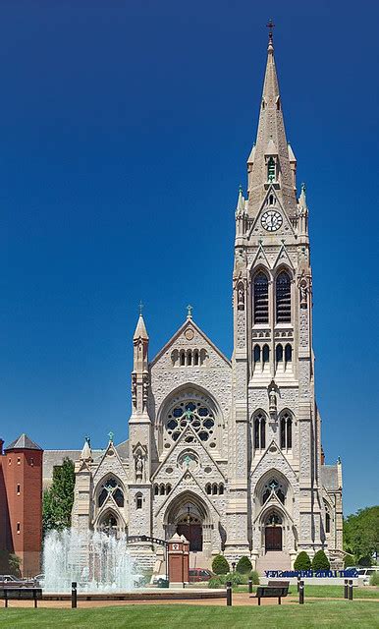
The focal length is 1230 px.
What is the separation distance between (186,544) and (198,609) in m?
31.5

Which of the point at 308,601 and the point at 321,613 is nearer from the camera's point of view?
the point at 321,613

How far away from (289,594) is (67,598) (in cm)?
1270

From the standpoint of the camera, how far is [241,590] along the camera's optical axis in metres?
64.1

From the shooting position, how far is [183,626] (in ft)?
125

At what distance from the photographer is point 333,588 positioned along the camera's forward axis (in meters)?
68.9

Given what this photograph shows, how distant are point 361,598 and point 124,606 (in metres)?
13.2

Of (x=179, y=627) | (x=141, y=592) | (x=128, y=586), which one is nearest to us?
(x=179, y=627)

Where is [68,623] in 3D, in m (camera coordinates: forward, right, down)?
(38.91, -3.83, 9.74)

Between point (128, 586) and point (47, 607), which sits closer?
point (47, 607)

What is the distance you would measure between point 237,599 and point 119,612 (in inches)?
443

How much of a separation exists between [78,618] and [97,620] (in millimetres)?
938

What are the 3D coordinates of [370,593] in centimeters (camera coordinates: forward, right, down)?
(5931, 871, 1339)

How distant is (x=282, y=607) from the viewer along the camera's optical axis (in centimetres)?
4556

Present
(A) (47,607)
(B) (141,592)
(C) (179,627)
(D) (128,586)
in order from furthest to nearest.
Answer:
(D) (128,586) > (B) (141,592) > (A) (47,607) > (C) (179,627)

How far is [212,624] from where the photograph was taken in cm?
3862

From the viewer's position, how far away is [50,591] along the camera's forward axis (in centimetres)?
5991

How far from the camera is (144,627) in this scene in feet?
124

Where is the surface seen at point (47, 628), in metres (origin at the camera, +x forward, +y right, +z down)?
(37.53, -4.32, 9.55)

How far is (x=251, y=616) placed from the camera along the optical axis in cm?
4134

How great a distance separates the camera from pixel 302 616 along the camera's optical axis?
4122 centimetres

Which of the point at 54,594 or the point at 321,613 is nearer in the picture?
the point at 321,613

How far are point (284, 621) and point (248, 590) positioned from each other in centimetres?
2369
